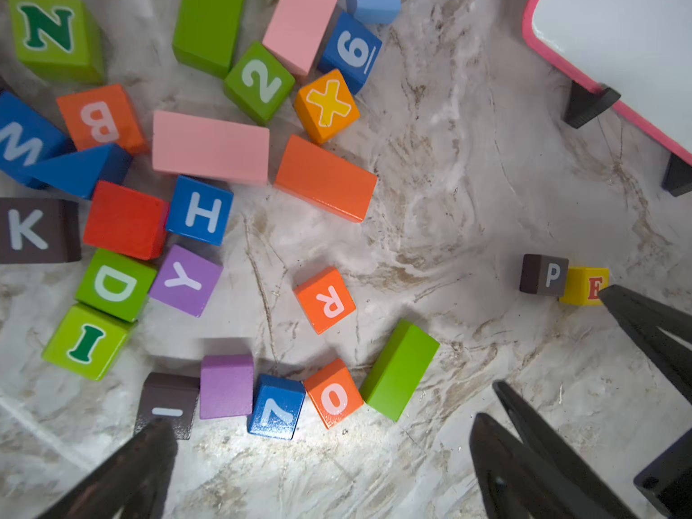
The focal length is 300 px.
In a list sorted by decreasing x-coordinate, would an object exactly at the image centre come before or after the purple block near (226, 371)?
=> Before
Would a robot be mistaken if it reported that the plain green bar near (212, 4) appears left of the orange cube near (98, 111) in the camera image?
=> Yes
Measured horizontally, which is nearer the right border of the photo: the orange cube near (98, 111) or the purple block near (226, 371)?
=> The purple block
